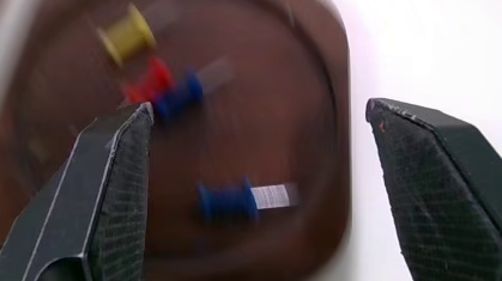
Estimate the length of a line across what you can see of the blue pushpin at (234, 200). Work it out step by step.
True span ≈ 2.4 cm
Opposite edges: (199, 200), (295, 200)
Span in the image = 295 - 199 = 96 px
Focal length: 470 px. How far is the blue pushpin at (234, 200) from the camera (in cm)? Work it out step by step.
Depth = focal length * true span / span in the image = 470 * 2.4 / 96 = 11.8 cm
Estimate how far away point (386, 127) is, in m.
0.094
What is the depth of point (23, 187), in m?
0.113
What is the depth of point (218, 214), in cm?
11.3
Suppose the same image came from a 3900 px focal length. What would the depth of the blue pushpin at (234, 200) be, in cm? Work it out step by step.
Depth = focal length * true span / span in the image = 3900 * 2.4 / 96 = 97.5 cm
